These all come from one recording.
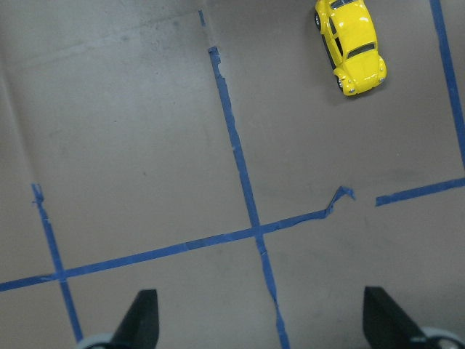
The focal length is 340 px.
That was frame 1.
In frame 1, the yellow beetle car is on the right.
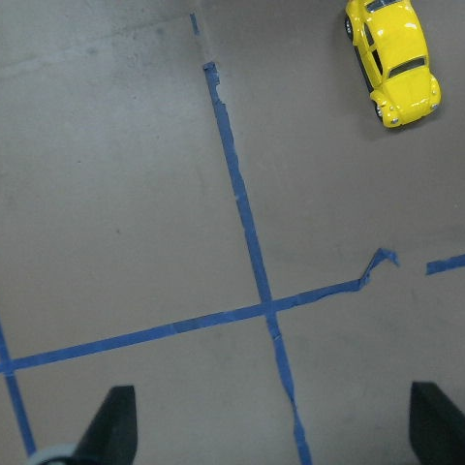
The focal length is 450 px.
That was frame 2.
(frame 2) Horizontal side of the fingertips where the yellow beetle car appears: right
